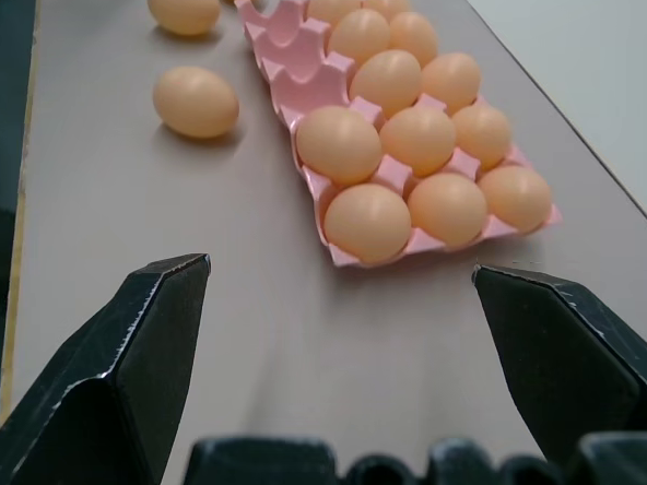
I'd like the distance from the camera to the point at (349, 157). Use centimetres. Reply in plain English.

Seen from the camera, the point at (349, 157) lies at a depth of 21.3 centimetres.

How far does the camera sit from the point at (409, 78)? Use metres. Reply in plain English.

The estimated depth of the point at (409, 78) from the camera is 0.260 metres.

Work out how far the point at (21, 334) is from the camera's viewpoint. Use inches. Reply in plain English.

The z-distance from the camera to the point at (21, 334) is 6.9 inches.

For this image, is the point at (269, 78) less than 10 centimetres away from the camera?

No

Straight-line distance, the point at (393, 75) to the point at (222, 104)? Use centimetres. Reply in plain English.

As the crow flies, the point at (393, 75) to the point at (222, 104) is 10.2 centimetres.

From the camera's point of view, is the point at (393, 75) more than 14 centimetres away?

Yes

